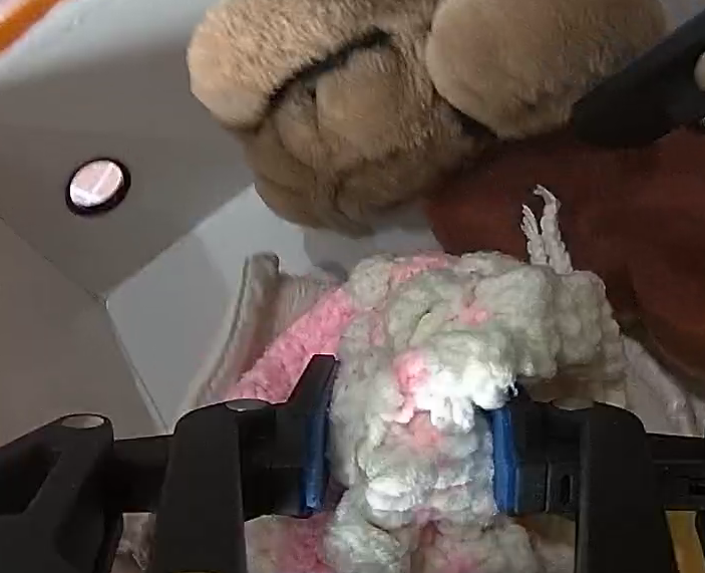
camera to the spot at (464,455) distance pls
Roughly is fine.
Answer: Roughly 11 centimetres from the viewpoint.
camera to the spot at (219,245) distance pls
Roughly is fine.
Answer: Roughly 23 centimetres from the viewpoint.
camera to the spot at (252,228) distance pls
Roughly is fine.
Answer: Roughly 23 centimetres from the viewpoint.
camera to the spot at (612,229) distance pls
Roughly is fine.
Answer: Roughly 17 centimetres from the viewpoint.
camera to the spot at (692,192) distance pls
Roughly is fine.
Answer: Roughly 16 centimetres from the viewpoint.
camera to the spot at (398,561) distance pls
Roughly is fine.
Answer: Roughly 11 centimetres from the viewpoint.
